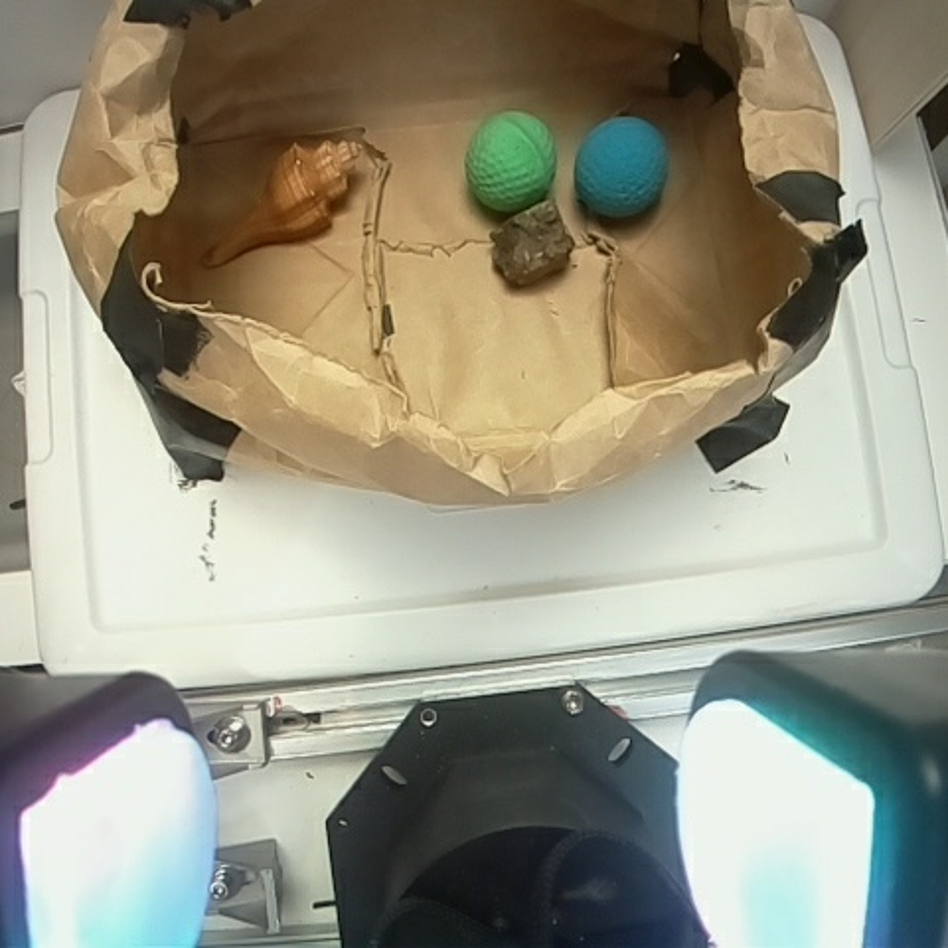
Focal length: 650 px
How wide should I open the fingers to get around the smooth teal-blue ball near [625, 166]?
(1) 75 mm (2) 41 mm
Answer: (2) 41 mm
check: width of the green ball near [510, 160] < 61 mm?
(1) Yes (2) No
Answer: (1) Yes
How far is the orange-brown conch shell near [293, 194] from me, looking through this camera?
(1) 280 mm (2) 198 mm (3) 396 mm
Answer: (1) 280 mm
